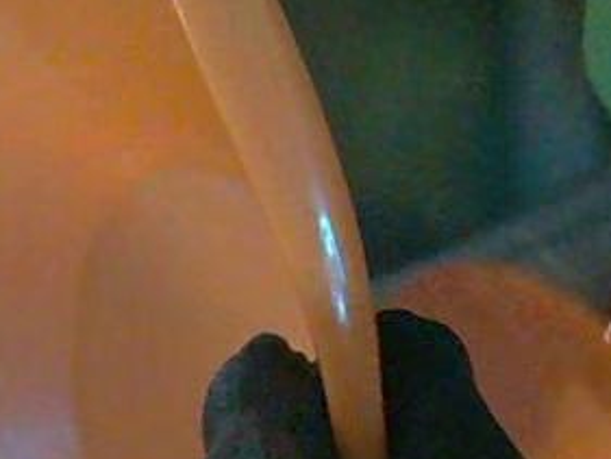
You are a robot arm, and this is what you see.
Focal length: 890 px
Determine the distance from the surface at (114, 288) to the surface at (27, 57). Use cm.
5.3 centimetres.
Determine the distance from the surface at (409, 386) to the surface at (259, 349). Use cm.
1.6 centimetres.
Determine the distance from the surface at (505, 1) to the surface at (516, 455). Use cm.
42.7 centimetres.
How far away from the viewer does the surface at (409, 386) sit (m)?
0.075 metres.
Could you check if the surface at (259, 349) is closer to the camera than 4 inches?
Yes.
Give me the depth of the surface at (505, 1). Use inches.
18.4 inches.
